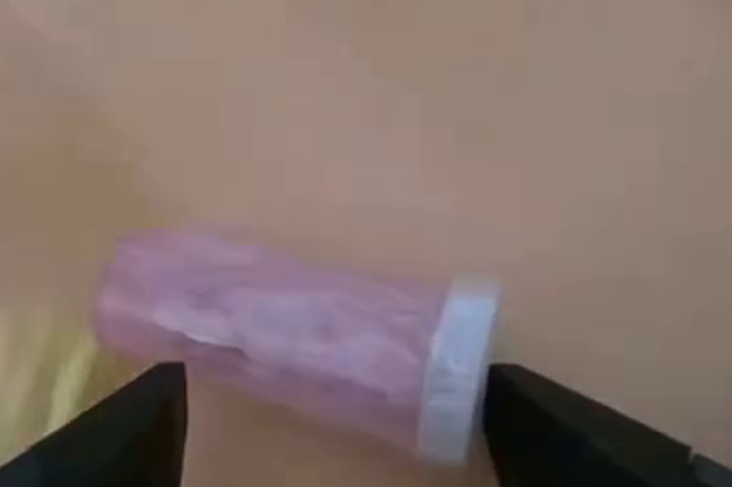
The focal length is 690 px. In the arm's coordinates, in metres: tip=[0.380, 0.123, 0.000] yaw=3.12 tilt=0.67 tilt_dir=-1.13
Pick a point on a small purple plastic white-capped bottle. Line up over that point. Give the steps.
Small purple plastic white-capped bottle: at (297, 339)
Spot straight below the gripper: (351, 389)
Gap right in the picture ≈ -0.006 m
Gap up in the picture ≈ 0.007 m
Picture right, in the arm's axes = (cos(yaw), sin(yaw)) = (cos(3.12), sin(3.12)) = (-1.000, 0.022)
Picture up, in the arm's axes = (-sin(yaw), cos(yaw)) = (-0.022, -1.000)
Move = gap right * picture right + gap up * picture up = -0.006 * (-1.000, 0.022) + 0.007 * (-0.022, -1.000) = (0.006, -0.007) m
Goal = tip + move = (0.380, 0.123) + (0.006, -0.007) = (0.386, 0.116) m
Distance to move = sqrt(0.006^2 + (-0.007)^2) = 0.009 m
Lined up before moving (within 0.02 m)? 0.009 < 0.02, so yes
